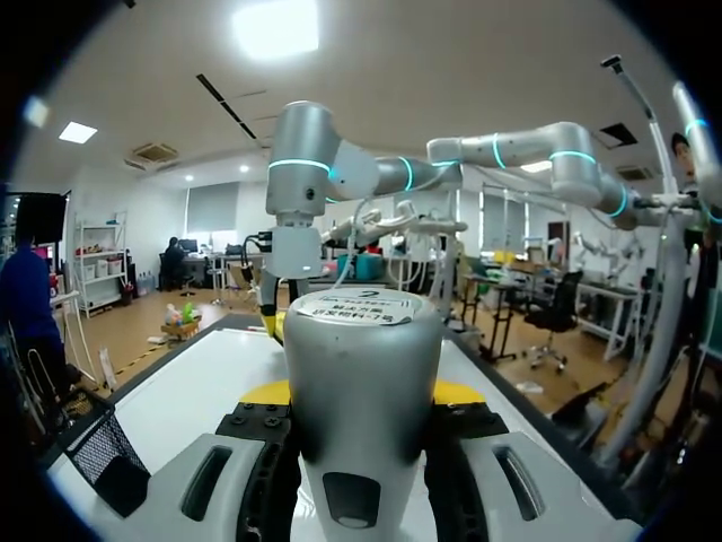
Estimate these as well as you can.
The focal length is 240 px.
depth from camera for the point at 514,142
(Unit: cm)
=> 43.3 cm
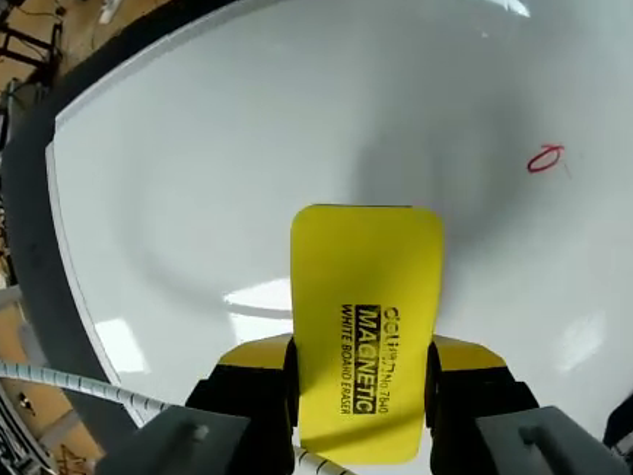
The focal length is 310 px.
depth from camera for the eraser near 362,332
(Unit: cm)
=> 9.1 cm
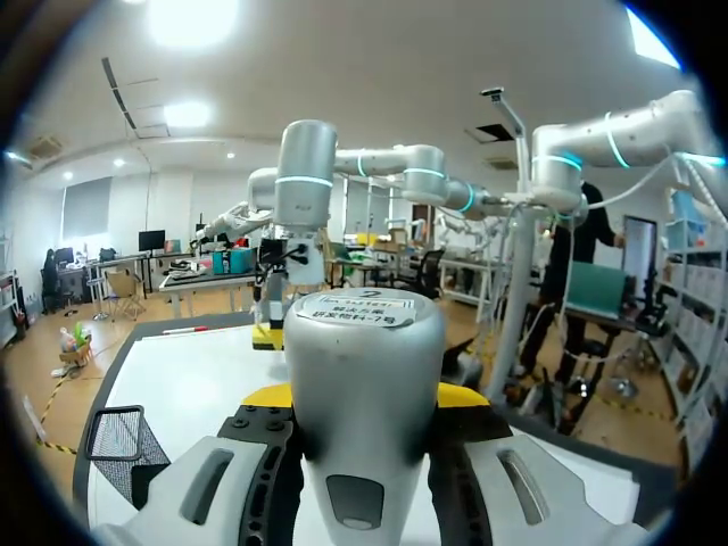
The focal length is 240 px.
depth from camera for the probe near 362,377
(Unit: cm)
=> 5.8 cm
